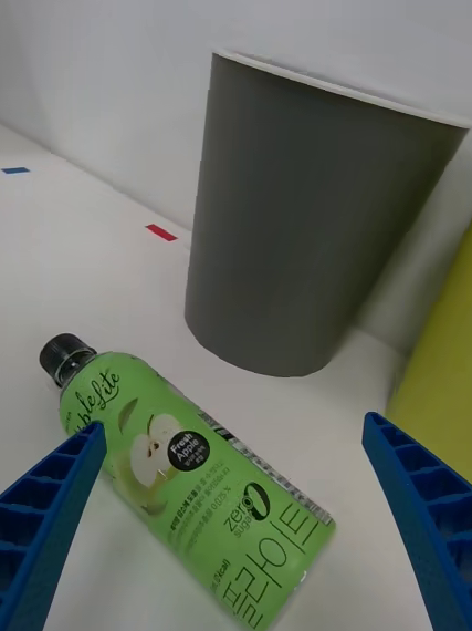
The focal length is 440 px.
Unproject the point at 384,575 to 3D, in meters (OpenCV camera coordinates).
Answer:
(0.087, 0.153, 0.257)

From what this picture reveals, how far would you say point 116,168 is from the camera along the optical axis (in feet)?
2.08

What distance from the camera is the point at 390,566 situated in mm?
263

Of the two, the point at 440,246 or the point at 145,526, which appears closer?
the point at 145,526

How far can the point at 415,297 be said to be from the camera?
0.44m

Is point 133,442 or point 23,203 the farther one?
point 23,203

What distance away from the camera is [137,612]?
212 millimetres

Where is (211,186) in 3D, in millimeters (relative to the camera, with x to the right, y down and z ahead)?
(-18, -95, 316)

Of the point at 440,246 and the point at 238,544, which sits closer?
the point at 238,544

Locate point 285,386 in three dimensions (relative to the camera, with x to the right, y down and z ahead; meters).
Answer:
(0.043, 0.061, 0.374)

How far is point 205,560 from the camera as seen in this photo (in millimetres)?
200

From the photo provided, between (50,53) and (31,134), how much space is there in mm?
142

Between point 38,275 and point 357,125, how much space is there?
0.32 m

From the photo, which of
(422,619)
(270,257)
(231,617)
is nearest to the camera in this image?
(231,617)

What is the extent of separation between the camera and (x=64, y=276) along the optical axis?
1.411 ft

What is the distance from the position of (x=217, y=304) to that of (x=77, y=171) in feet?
1.46

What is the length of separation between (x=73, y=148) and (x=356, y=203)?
0.56 metres

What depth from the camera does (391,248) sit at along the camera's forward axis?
1.102ft

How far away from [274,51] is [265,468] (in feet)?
1.36

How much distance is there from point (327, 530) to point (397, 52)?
38.8cm

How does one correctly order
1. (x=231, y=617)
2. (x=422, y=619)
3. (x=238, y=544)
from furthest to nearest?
(x=422, y=619), (x=231, y=617), (x=238, y=544)

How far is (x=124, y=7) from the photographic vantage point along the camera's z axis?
538 mm

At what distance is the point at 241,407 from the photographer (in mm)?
341
